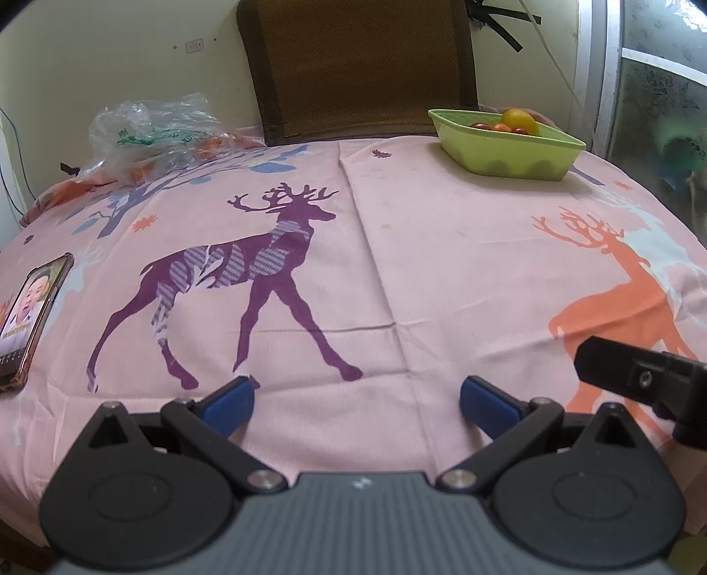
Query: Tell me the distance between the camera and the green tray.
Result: 29cm
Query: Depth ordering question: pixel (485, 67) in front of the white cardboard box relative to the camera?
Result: I can't tell, because I don't see any white cardboard box.
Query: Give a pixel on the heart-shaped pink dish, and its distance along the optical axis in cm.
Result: There isn't a heart-shaped pink dish in this view.
